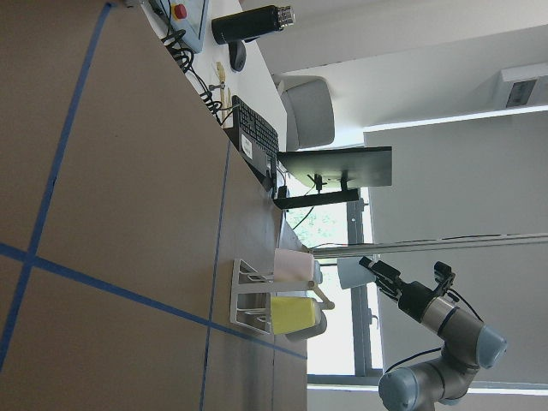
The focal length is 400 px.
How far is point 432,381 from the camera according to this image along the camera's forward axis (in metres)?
0.77

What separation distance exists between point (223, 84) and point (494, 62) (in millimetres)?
1936

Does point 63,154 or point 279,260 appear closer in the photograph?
point 63,154

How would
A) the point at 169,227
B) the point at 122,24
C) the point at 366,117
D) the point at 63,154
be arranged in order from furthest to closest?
1. the point at 366,117
2. the point at 169,227
3. the point at 122,24
4. the point at 63,154

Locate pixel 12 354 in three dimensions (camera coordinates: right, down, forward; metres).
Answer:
(-0.229, 0.128, 0.346)

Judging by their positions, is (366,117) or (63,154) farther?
(366,117)

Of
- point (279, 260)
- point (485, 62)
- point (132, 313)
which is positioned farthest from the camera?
point (485, 62)

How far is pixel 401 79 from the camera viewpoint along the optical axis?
2463 mm

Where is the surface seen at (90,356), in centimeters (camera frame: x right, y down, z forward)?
(-20.1, 16.3, 43.4)

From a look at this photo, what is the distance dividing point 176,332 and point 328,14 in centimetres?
235.2

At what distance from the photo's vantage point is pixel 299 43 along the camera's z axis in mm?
2442

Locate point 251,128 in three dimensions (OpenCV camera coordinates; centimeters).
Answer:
(-7.5, -25.6, 129.3)

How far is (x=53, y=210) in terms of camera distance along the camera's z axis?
0.40 metres

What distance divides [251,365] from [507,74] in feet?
7.71

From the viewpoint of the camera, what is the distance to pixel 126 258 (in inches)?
20.03

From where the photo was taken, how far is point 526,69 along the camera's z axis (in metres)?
2.33

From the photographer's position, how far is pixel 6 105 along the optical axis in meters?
0.36

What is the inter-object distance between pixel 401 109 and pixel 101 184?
259.9 centimetres

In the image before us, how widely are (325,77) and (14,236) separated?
91.45 inches

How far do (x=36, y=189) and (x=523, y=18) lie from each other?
99.35 inches

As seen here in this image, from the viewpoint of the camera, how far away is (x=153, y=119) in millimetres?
599

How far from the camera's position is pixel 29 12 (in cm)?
39.7

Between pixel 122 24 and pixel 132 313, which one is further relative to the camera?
pixel 122 24
